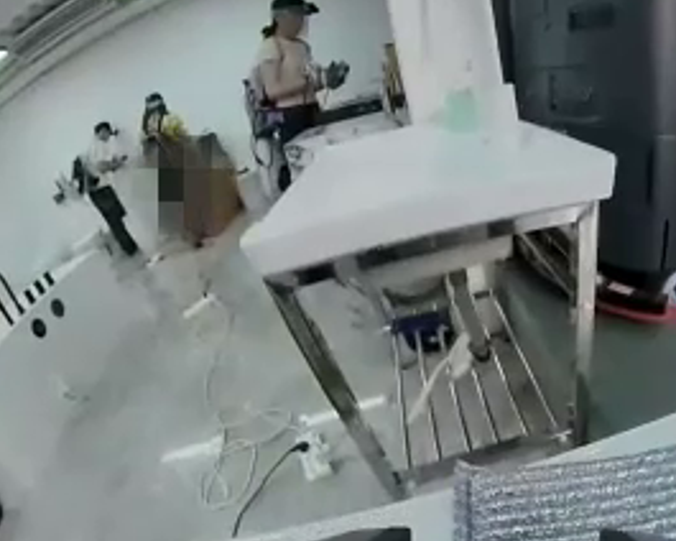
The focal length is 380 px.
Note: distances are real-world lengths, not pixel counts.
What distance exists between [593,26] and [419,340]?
103.9 centimetres

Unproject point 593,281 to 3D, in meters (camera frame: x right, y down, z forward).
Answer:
(0.383, 0.007, 0.505)

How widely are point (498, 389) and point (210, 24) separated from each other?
490.3cm

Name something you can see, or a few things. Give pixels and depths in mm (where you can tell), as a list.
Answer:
- tall black cabinet [649,59]: 552 mm
- scrubber [621,506]

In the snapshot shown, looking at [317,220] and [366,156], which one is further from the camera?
[366,156]

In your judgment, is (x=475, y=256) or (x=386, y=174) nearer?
(x=475, y=256)

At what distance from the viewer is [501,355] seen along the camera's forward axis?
96.2 centimetres

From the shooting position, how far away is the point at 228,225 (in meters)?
4.408

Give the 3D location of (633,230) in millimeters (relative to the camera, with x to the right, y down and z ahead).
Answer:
(643, -117, 698)

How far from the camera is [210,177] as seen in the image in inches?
178.32

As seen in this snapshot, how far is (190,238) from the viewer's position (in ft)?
13.811

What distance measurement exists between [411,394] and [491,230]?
2.642 ft

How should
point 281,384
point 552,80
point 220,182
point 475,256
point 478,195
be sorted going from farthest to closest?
point 220,182 > point 281,384 > point 552,80 > point 475,256 > point 478,195

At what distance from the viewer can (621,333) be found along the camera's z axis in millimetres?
744

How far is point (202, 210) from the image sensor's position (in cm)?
427.2

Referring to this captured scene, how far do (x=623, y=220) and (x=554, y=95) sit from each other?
0.352 m

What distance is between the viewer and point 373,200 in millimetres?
505

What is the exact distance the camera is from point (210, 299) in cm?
269.3
